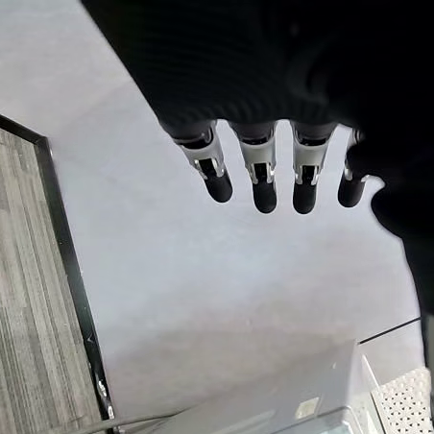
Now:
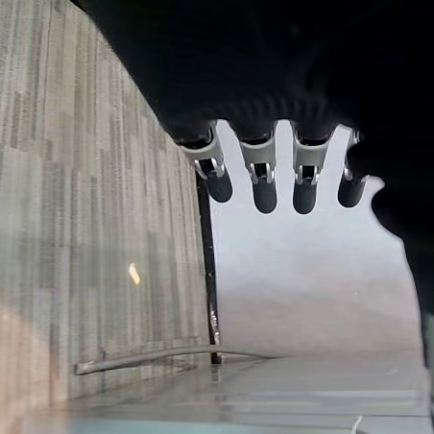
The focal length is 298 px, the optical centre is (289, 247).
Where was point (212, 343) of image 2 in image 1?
[105, 418]
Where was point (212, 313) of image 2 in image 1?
[100, 383]
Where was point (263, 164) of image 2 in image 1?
on the gripper
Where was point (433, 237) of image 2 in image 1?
on the gripper
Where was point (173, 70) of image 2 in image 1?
on the gripper
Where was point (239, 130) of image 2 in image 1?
on the gripper
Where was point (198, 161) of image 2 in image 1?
on the gripper
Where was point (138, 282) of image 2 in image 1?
out of view
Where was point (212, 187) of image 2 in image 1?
on the gripper
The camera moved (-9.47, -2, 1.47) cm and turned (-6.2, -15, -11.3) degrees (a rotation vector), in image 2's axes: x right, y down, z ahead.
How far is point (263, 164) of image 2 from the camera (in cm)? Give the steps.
Same point in image 1: it moves with the camera, so can't triangulate
Depth by eye ≈ 15.3 cm
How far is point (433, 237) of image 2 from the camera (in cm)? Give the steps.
Same point in image 1: it moves with the camera, so can't triangulate
Depth by eye ≈ 5.9 cm
